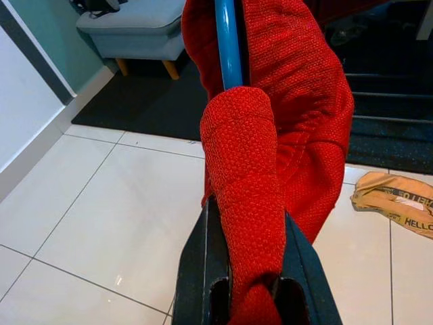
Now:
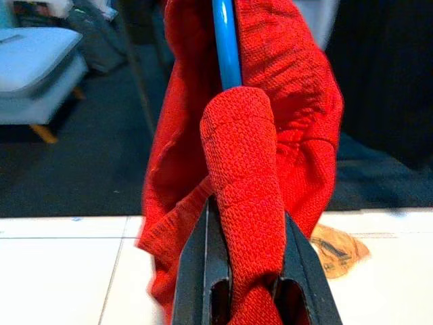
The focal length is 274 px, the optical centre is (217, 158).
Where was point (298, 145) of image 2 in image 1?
moved
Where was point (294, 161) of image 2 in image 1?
moved
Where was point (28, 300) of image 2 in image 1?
[155, 192]
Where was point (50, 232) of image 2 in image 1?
[172, 148]
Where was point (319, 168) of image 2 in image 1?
moved
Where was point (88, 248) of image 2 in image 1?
[200, 164]
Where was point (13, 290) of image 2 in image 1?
[146, 184]
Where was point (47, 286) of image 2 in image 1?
[168, 185]
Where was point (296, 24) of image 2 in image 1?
moved
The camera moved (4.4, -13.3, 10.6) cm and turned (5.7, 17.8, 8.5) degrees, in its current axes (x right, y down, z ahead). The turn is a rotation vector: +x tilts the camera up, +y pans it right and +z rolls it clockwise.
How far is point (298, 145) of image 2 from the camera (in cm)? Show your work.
In image 1: it moved, so can't triangulate
Depth by eye ≈ 12.0 cm
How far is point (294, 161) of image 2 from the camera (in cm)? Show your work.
In image 1: it moved, so can't triangulate
Depth by eye ≈ 11.9 cm
